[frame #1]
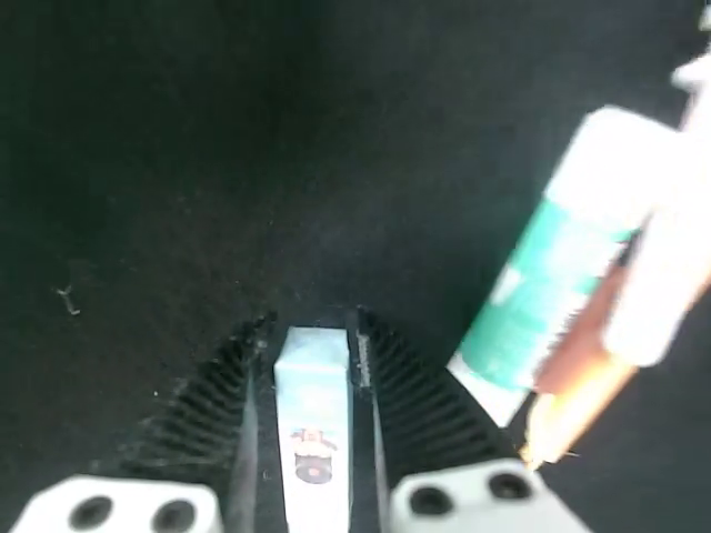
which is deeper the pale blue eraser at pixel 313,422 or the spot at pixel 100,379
spot at pixel 100,379
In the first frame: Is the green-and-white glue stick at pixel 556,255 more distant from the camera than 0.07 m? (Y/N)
Y.
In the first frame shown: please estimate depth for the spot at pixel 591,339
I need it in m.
0.132
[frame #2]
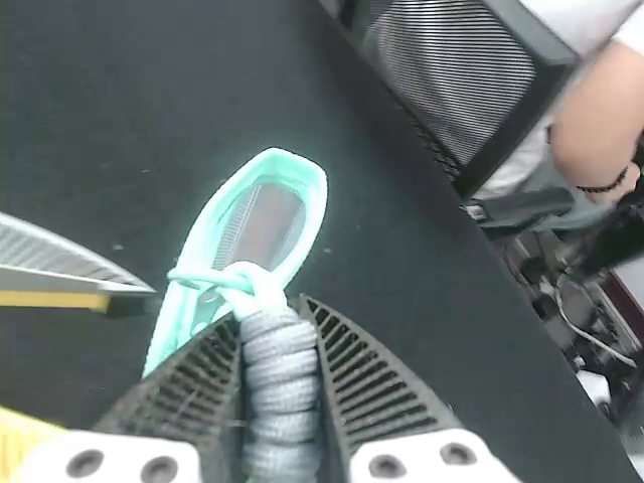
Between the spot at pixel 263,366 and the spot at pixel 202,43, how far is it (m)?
0.457
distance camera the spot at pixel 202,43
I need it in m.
0.482
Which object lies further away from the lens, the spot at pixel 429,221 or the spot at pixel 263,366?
spot at pixel 429,221
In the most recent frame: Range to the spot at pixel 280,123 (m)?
0.479
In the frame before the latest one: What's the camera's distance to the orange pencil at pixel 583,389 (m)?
0.137
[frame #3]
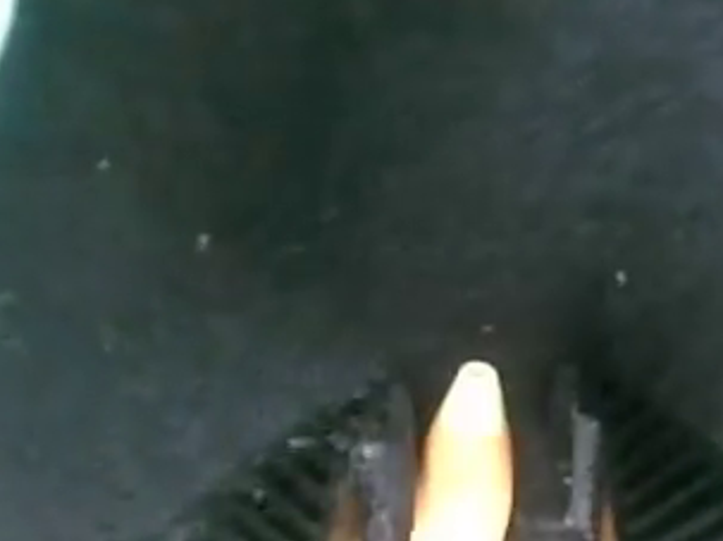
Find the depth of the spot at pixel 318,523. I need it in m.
0.106
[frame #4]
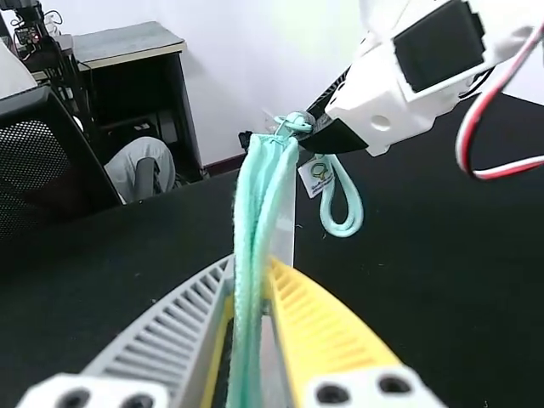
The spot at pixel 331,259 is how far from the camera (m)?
0.412
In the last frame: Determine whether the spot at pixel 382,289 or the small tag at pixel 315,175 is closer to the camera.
small tag at pixel 315,175
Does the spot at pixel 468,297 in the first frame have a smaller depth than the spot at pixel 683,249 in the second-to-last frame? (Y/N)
N.
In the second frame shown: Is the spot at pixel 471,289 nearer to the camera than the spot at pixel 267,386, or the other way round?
spot at pixel 267,386
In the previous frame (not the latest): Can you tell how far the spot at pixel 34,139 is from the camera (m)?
0.114
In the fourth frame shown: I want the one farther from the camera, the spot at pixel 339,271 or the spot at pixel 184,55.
spot at pixel 184,55
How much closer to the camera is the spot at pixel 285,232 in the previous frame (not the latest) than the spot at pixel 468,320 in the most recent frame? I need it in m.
0.224
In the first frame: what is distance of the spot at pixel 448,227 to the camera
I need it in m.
0.130
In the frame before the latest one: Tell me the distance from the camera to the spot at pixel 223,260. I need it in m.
0.118
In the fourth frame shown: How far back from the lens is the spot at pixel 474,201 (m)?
0.473
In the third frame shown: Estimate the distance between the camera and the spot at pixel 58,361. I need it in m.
0.129
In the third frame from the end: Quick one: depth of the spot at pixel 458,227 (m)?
0.519
